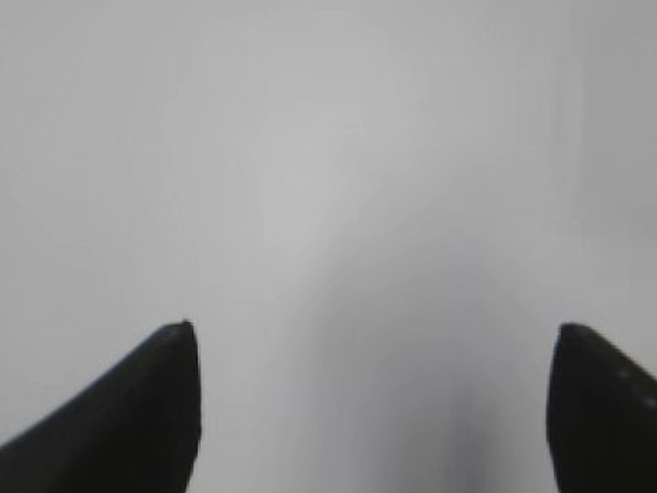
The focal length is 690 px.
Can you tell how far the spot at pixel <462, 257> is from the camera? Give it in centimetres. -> approximately 36.4 centimetres
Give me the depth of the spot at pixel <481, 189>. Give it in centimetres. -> approximately 36.2 centimetres
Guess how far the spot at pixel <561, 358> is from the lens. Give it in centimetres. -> approximately 11.1 centimetres
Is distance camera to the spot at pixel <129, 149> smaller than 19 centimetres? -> no
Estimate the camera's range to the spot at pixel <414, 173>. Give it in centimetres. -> approximately 36.7 centimetres
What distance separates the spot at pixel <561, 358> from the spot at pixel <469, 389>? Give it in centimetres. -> approximately 26.1 centimetres
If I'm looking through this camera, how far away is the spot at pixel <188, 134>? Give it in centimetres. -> approximately 37.6 centimetres
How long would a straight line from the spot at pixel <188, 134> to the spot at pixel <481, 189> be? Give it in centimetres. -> approximately 16.0 centimetres
